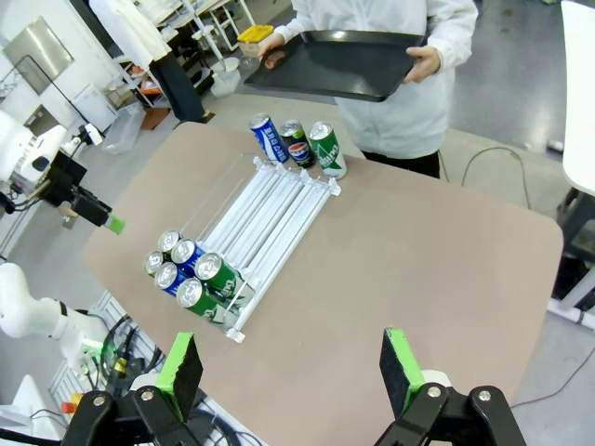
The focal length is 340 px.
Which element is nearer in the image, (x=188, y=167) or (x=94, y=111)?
(x=188, y=167)

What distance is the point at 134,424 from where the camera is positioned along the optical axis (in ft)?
0.288

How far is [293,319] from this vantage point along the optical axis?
23.71 inches

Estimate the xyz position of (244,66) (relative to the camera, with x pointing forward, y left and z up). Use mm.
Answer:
(3100, 532, 1651)

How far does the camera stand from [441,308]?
1.700ft

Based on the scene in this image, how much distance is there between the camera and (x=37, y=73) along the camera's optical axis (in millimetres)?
2813

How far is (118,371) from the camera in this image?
81.1cm

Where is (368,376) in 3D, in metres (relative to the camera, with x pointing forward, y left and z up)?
(0.504, -0.114, -0.235)

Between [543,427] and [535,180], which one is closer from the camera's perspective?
[543,427]

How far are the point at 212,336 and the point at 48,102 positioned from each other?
414.2cm

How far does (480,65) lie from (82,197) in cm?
259.4

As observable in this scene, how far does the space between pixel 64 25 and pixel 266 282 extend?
435.2 centimetres

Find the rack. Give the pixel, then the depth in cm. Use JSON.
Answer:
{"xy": [271, 218], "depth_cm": 73.3}

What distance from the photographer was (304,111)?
236.1cm

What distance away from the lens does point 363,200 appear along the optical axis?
0.682m

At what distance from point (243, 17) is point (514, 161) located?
372.9 centimetres

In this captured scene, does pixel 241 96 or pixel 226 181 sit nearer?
pixel 226 181

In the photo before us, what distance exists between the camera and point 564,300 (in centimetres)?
104.7
